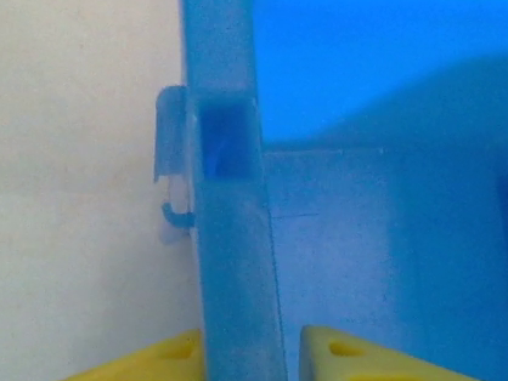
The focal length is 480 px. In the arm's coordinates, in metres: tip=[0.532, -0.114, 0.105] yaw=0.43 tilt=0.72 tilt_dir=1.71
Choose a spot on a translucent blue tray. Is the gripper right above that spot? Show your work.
Translucent blue tray: pixel (405, 143)
Going straight down, the gripper lands at: (261, 350)
Error right in the image ≈ 0.073 m
Error up in the image ≈ 0.065 m
Image right, in the arm's axes = (cos(yaw), sin(yaw)) = (cos(0.43), sin(0.43)) = (0.909, 0.417)
Image up, in the arm's axes = (-sin(yaw), cos(yaw)) = (-0.417, 0.909)
Move = error right * image right + error up * image up = 0.073 * (0.909, 0.417) + 0.065 * (-0.417, 0.909) = (0.039, 0.090) m
New position = tip + move = (0.532, -0.114) + (0.039, 0.090) = (0.571, -0.024) m
Distance to move = sqrt(0.039^2 + 0.090^2) = 0.098 m
Lined up (within 0.02 m)? 0.098 >= 0.02, so no
